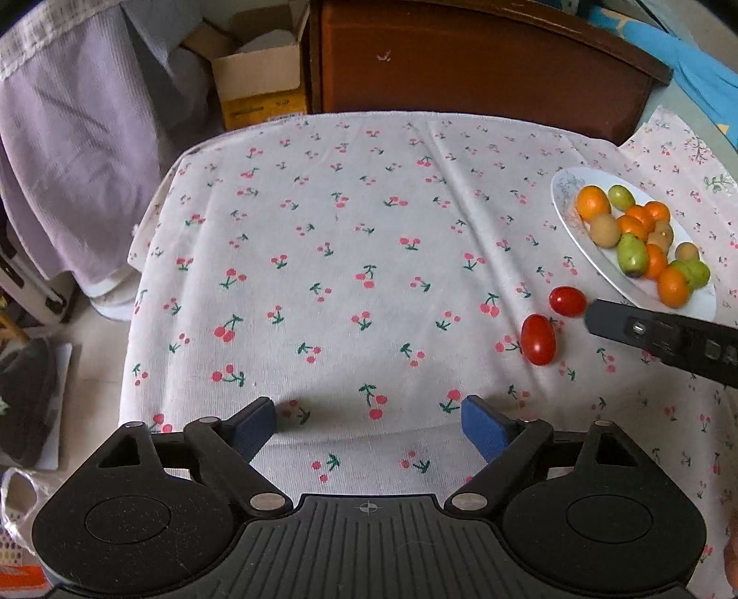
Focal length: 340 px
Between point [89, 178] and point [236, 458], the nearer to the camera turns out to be point [236, 458].
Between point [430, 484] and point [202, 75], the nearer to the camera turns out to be point [430, 484].
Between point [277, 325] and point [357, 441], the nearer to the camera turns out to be point [357, 441].
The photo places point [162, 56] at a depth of 26.9 cm.
